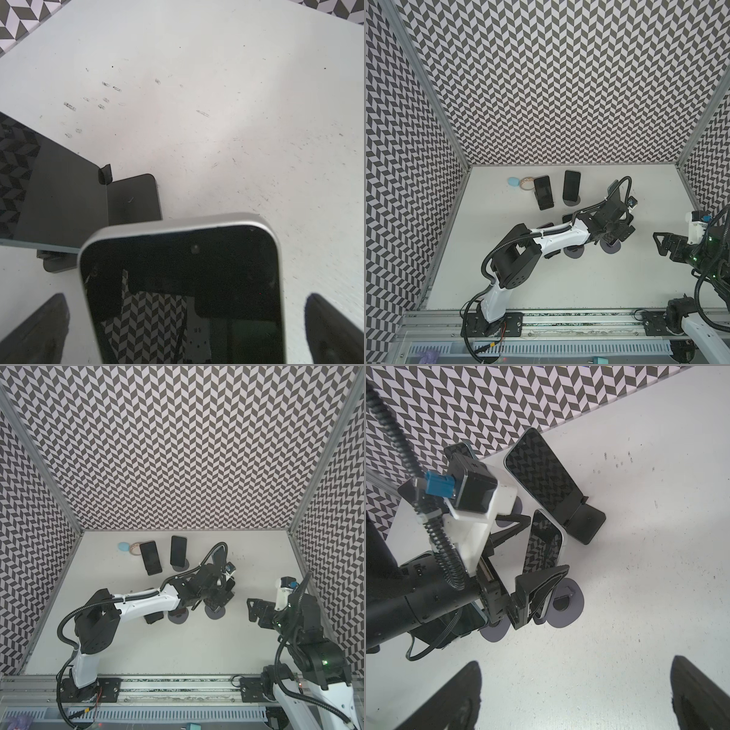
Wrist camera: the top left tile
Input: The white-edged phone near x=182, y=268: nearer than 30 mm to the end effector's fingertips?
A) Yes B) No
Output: A)
